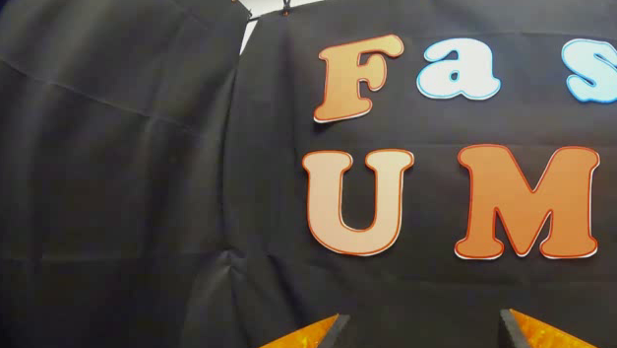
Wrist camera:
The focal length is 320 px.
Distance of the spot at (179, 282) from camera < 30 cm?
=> No
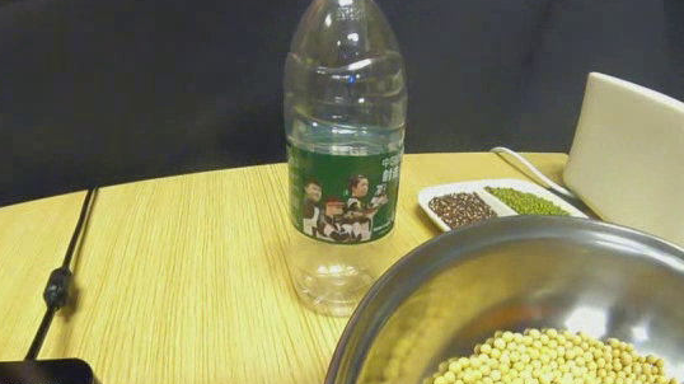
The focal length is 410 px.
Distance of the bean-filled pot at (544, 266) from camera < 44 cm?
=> Yes
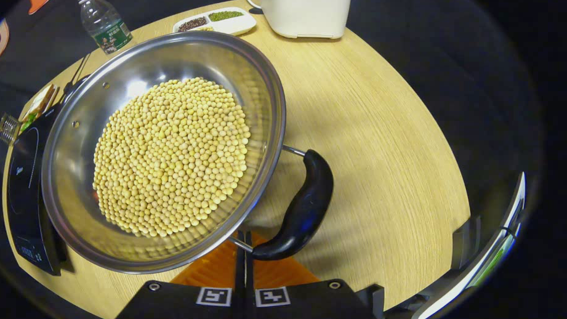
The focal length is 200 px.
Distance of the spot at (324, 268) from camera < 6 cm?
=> No
